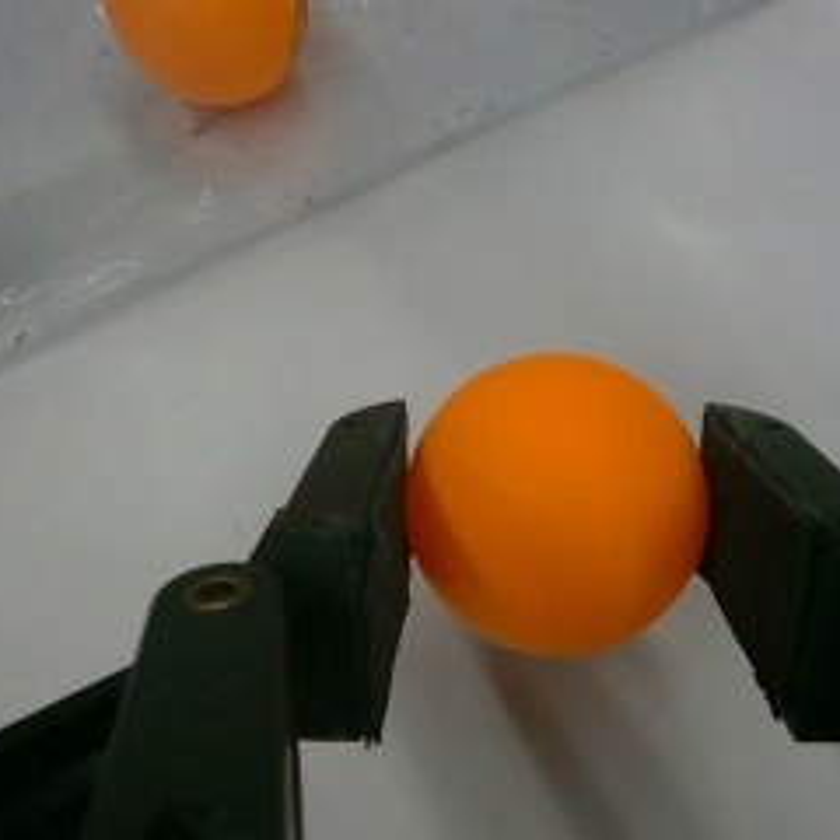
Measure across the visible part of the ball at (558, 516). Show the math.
Real size ≈ 3.2 cm
Edges: (558, 355), (558, 656)
Apparent size = 656 − 355 = 301 px
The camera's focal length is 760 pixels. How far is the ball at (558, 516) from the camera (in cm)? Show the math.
Distance = focal length × real size / apparent size = 760 × 3.2 / 301 = 8.1 cm
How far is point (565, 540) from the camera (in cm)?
7.5
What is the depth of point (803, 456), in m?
0.076
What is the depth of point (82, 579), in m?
0.131
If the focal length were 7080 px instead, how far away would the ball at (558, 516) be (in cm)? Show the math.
Distance = focal length × real size / apparent size = 7080 × 3.2 / 301 = 75.3 cm
